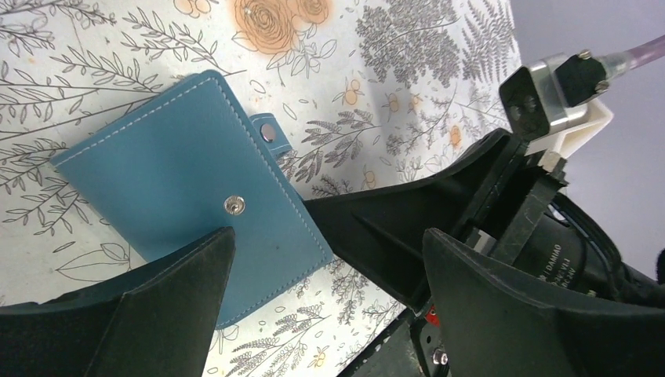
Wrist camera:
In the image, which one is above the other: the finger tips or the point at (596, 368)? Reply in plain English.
In the image, the finger tips are above the point at (596, 368).

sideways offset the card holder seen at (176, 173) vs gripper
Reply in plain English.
Probably 62 millimetres left.

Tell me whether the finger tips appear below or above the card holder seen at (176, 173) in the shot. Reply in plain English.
The finger tips appear below the card holder seen at (176, 173) in the shot.

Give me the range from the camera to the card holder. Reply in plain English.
Its depth is about 137 millimetres.

